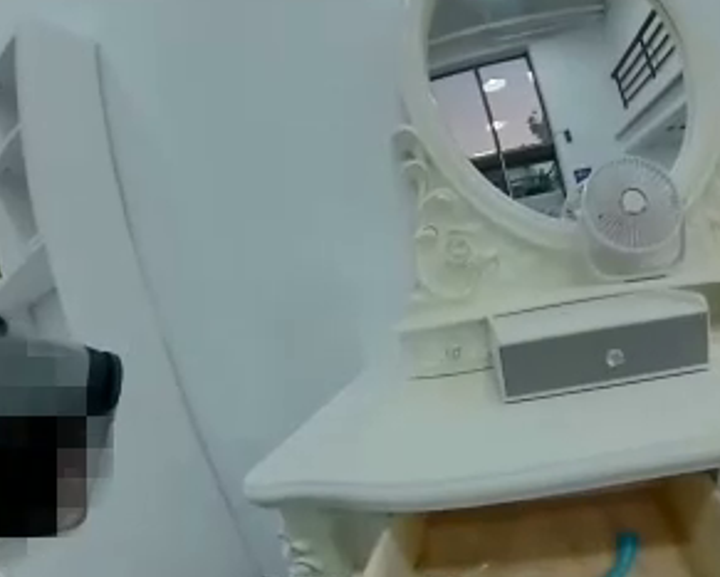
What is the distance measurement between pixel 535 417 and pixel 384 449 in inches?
6.32

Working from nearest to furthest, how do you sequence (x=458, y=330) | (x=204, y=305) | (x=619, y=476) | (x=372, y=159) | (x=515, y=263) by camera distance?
(x=619, y=476) → (x=458, y=330) → (x=515, y=263) → (x=372, y=159) → (x=204, y=305)

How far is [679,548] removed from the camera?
0.782ft

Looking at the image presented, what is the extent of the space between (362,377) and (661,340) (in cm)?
50.2

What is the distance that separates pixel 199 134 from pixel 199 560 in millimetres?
1106

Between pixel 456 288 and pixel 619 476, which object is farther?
pixel 456 288

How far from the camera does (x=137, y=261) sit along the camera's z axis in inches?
37.95

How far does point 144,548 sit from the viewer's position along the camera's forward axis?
69.3 cm

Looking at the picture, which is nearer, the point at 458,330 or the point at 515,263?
the point at 458,330

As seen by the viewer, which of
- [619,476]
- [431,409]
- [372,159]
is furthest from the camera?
[372,159]

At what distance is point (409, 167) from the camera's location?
67.4 cm

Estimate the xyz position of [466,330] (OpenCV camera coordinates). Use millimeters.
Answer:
(157, 58, 542)

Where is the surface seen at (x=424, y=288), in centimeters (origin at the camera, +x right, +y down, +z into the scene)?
(11.6, -0.2, 68.6)

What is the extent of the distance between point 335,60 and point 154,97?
0.496m

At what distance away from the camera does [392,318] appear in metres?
0.745

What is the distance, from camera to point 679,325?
0.333 meters

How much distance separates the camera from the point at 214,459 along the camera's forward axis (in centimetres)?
93.6

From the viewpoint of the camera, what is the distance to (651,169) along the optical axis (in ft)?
1.599

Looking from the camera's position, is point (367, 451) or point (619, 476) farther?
point (367, 451)

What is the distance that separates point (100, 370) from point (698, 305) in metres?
0.514

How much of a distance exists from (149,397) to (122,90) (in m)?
0.844

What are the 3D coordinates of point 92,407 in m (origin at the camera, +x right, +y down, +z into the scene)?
(-0.105, 0.040, 0.123)

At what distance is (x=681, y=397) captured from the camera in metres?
0.289
